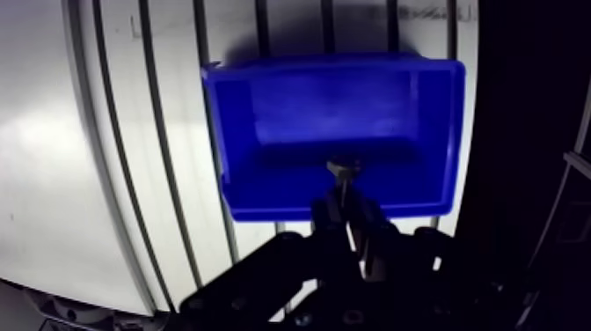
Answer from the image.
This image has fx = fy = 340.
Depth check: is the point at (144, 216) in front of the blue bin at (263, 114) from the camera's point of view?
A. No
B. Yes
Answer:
A
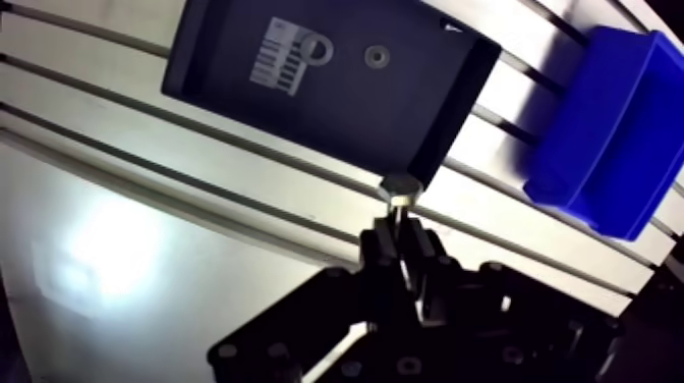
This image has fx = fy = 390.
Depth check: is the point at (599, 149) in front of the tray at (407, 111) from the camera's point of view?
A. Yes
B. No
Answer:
A
